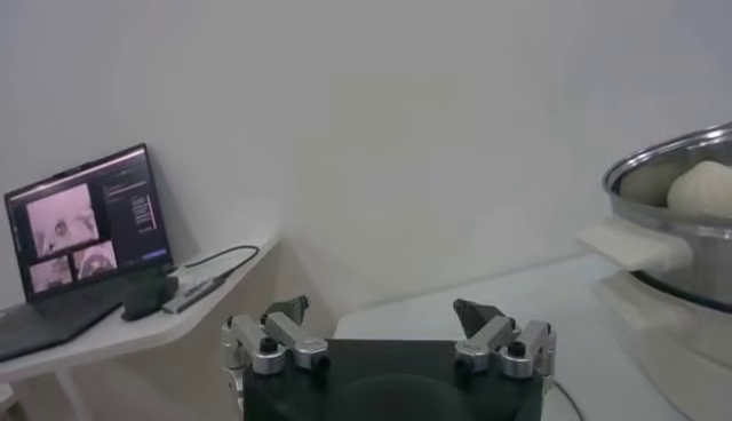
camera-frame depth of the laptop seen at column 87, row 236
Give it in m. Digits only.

0.754

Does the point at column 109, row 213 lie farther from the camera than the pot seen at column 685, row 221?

yes

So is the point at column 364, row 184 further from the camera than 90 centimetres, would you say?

no

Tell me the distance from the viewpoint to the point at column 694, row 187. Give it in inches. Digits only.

15.0

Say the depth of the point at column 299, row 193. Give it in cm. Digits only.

72.9

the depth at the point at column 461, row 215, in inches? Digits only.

27.4

